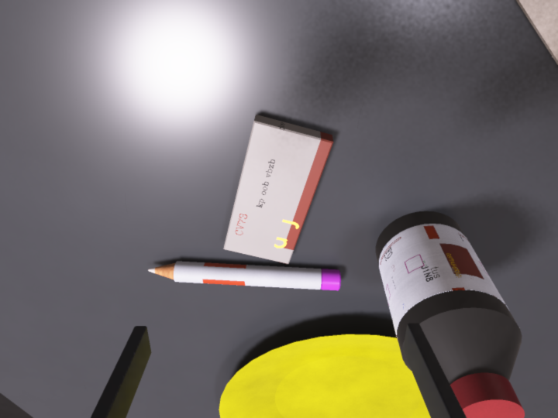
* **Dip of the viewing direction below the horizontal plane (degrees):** 57 degrees
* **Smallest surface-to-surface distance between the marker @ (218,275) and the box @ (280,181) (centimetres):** 0.9 centimeters
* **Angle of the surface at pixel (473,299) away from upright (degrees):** 0 degrees
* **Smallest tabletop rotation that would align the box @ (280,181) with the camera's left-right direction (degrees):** 75 degrees
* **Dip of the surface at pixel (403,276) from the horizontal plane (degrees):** 90 degrees
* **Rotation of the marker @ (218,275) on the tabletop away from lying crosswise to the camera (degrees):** 2 degrees
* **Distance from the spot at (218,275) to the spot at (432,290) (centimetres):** 14.8 centimeters
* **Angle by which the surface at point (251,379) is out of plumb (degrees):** 67 degrees
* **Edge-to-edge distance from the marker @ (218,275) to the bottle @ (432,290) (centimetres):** 2.8 centimeters
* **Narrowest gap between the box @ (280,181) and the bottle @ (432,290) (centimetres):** 5.7 centimeters
